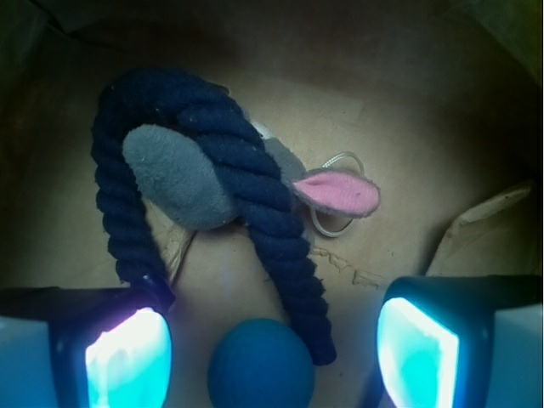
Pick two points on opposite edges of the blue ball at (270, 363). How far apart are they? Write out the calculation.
Real span ≈ 3.7 cm
Opposite edges: (210, 363), (312, 363)
Span in pixels = 312 - 210 = 102 px
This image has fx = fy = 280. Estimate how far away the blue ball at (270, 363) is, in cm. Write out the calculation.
Distance = focal length * real span / span in pixels = 280 * 3.7 / 102 = 10.2 cm
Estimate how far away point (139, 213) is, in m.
0.12
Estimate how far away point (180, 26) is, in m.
0.12
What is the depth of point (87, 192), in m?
0.13
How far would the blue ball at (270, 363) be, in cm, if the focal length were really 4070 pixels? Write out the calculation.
Distance = focal length * real span / span in pixels = 4070 * 3.7 / 102 = 147.6 cm
